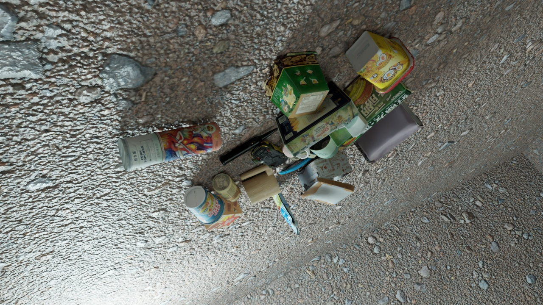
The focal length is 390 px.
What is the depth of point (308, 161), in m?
1.275
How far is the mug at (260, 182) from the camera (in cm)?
124.6
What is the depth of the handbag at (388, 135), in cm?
122.9
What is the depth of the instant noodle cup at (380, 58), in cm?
92.6
